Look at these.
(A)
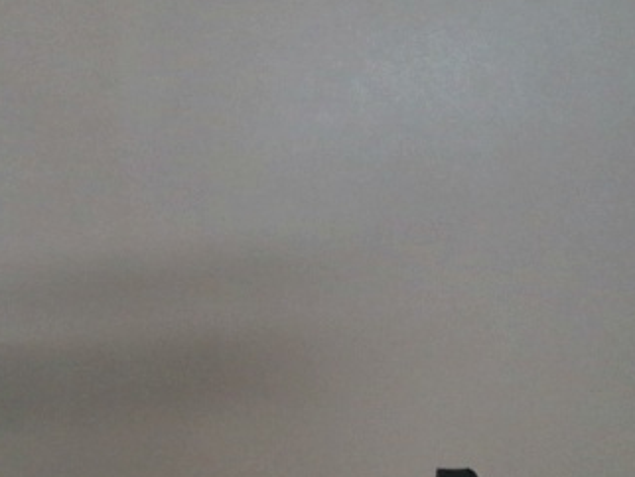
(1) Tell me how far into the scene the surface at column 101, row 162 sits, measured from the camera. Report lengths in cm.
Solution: 62.0 cm
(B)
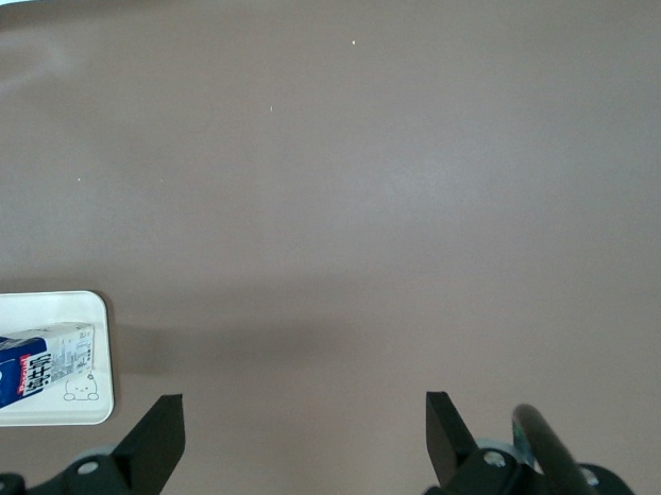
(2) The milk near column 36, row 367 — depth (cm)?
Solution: 53.6 cm
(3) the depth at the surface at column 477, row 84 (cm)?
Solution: 59.8 cm
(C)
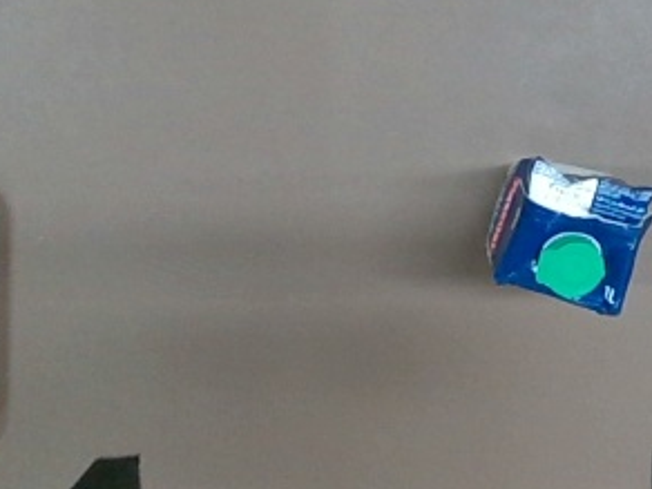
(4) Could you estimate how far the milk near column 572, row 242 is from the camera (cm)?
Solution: 42.1 cm
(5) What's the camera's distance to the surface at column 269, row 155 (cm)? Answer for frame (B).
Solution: 62.7 cm
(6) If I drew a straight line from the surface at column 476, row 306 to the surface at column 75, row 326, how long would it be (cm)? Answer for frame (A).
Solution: 33.3 cm
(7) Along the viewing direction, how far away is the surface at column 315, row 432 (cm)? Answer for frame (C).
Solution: 68.1 cm
